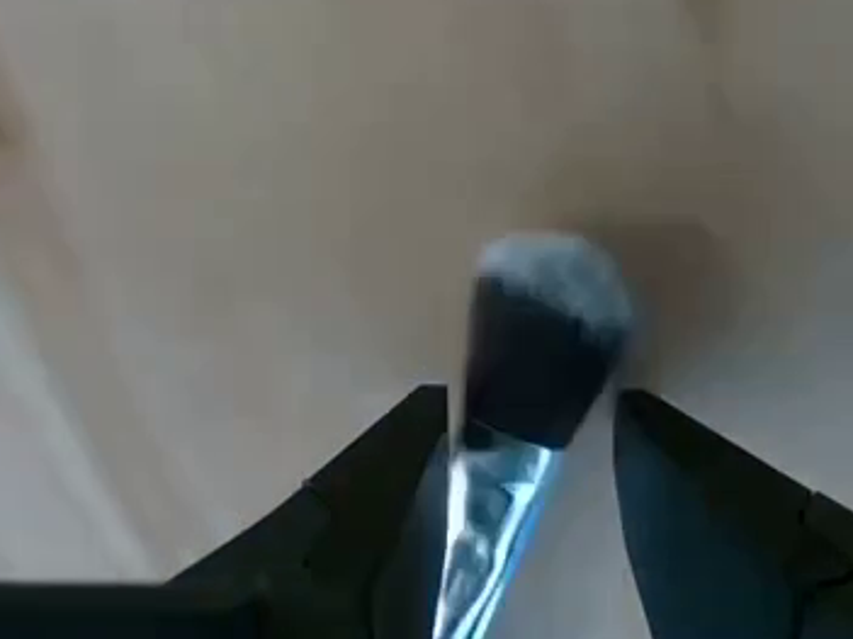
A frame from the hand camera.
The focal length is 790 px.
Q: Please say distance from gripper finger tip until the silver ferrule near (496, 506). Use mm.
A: 17
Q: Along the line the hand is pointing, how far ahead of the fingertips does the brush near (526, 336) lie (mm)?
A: 5
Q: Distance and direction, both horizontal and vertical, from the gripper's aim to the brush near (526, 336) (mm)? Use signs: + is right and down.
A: (-3, -12)
